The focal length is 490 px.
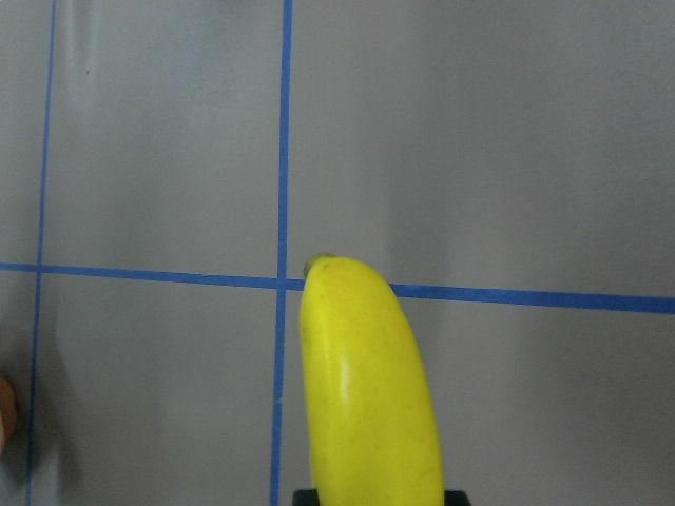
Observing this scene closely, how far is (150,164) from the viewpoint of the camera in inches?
21.29

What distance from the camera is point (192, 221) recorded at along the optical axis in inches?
19.83

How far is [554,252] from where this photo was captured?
328mm

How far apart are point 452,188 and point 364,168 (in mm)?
78

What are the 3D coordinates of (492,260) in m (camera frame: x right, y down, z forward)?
(0.110, 0.007, 0.349)

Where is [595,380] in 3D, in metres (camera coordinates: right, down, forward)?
(0.166, 0.083, 0.313)

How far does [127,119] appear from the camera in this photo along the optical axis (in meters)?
0.56

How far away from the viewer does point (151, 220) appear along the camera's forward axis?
0.54 metres

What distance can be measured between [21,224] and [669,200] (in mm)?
743

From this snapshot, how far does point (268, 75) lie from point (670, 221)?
34.8 centimetres

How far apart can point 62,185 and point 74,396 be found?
26.7cm

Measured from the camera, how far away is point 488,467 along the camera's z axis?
1.127 feet

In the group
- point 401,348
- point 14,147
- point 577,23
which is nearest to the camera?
point 401,348

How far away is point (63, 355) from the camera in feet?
2.00

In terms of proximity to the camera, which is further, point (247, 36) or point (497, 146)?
point (247, 36)

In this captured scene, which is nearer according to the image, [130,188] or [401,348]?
[401,348]

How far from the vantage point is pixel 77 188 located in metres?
0.61

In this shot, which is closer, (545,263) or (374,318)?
(374,318)

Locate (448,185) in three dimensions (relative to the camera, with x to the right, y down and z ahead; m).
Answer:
(0.084, -0.050, 0.367)

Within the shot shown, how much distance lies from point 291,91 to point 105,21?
31.3 cm

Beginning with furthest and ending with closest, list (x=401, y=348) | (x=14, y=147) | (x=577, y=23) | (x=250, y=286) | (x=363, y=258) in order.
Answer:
(x=14, y=147)
(x=250, y=286)
(x=363, y=258)
(x=577, y=23)
(x=401, y=348)

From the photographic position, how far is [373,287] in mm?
168

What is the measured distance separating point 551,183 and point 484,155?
0.05 m
